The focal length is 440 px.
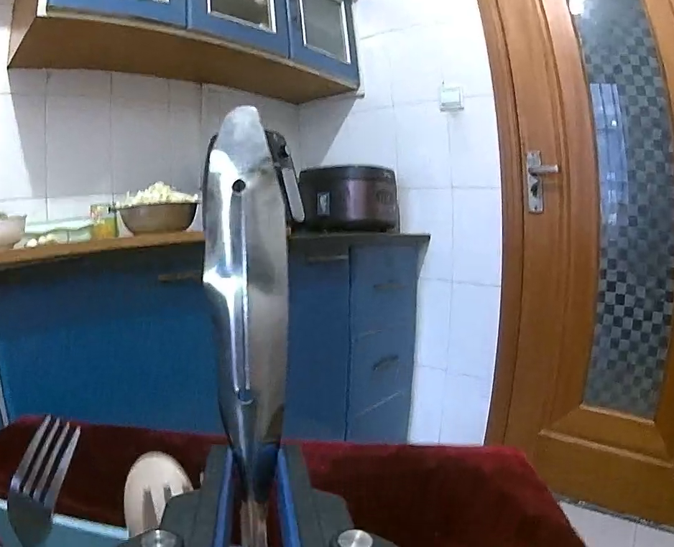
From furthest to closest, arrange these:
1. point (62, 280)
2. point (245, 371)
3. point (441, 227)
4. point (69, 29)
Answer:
point (441, 227), point (69, 29), point (62, 280), point (245, 371)

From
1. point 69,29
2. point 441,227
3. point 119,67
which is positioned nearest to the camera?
point 69,29

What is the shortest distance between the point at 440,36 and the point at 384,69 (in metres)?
0.24

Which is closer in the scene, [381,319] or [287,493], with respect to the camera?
[287,493]

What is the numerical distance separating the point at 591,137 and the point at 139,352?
127.3 cm

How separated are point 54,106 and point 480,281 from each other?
1333 mm

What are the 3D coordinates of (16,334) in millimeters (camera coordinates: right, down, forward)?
(-454, 74, 506)

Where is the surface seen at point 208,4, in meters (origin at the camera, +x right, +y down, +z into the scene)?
(-0.291, -0.724, 0.972)

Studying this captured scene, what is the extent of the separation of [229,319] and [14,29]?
1.19m

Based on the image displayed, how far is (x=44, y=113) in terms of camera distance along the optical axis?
3.052ft

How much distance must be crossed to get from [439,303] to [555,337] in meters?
0.40

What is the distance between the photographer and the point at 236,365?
117mm

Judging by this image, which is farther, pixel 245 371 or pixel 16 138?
pixel 16 138

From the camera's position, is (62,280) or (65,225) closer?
(62,280)

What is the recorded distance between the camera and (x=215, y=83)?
1352 millimetres

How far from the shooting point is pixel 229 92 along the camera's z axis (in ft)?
4.66

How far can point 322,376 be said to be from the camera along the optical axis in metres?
1.08

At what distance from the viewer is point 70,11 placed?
27.43 inches

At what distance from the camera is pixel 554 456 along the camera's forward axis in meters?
1.18

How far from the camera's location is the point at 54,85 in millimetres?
945

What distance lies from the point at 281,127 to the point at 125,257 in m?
1.12

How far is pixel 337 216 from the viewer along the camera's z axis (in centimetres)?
131.4

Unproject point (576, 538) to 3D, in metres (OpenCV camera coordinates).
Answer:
(0.188, 0.178, 0.246)
